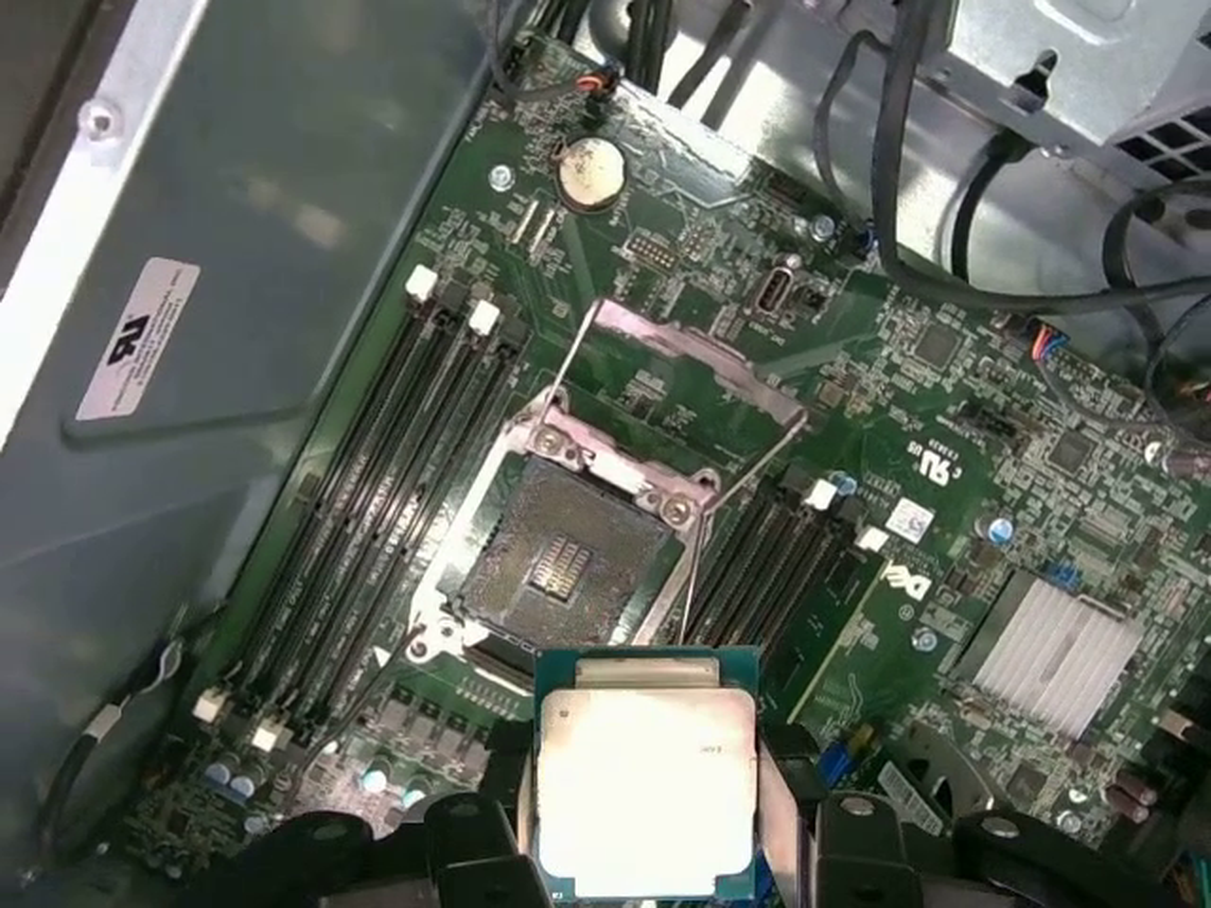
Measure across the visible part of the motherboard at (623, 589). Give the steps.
Actual size ≈ 31.1 cm
Edges: (311, 438), (1112, 827)
Apparent size = √((1112 - 311)² + (827 - 438)²) = 890 px
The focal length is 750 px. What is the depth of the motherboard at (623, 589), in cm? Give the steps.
Depth = focal length · actual size / apparent size = 750 · 31.1 / 890 = 26.2 cm
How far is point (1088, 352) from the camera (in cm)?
25.4
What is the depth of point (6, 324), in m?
0.089
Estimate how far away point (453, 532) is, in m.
0.244
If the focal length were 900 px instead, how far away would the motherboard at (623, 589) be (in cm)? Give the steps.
Depth = focal length · actual size / apparent size = 900 · 31.1 / 890 = 31.4 cm
